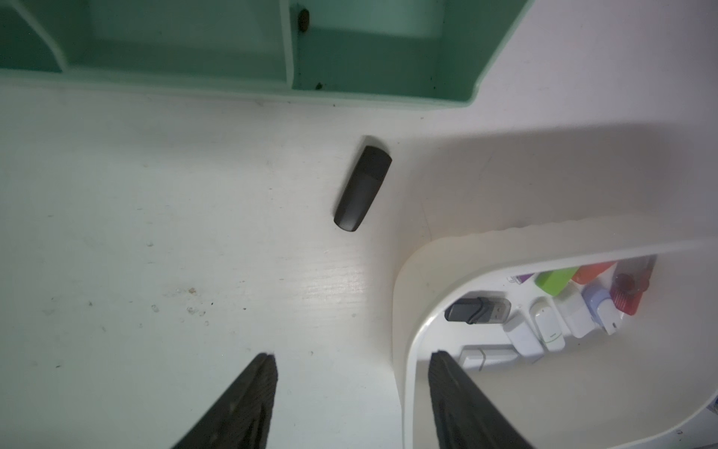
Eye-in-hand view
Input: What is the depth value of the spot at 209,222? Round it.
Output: It's 6 inches away.
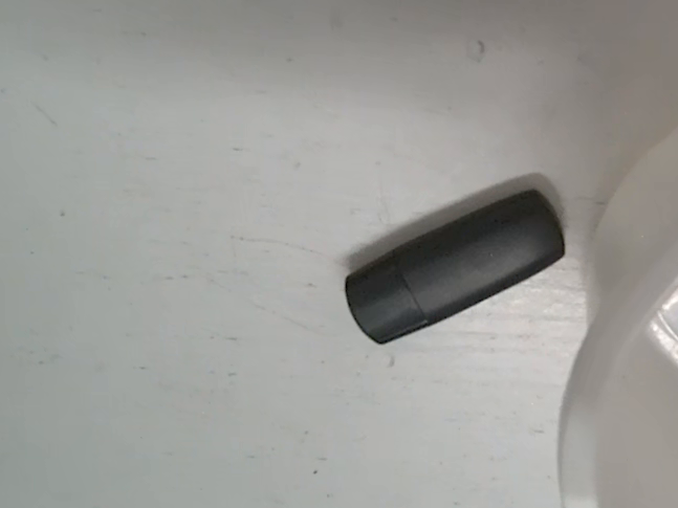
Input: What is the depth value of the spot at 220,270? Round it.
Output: It's 7 inches away.
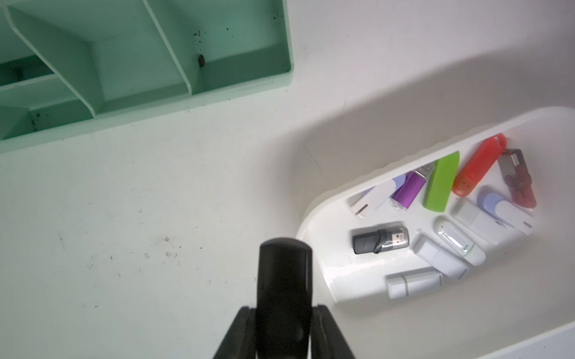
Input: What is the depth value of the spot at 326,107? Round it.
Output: It's 9 inches away.
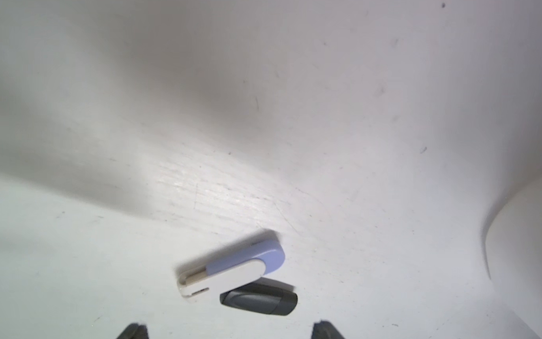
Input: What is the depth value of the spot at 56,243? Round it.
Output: It's 4 inches away.
